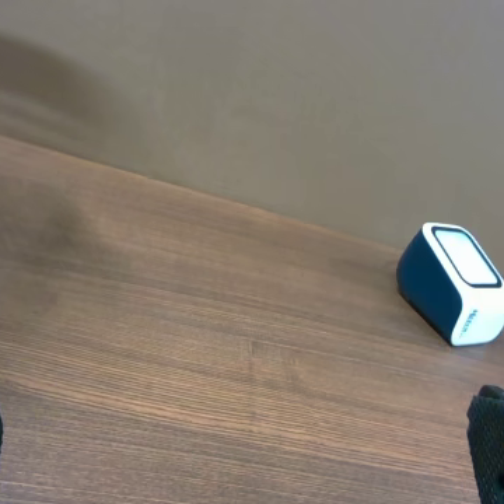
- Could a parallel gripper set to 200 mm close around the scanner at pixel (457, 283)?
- Yes.
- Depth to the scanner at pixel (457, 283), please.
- Depth: 47.1 cm.
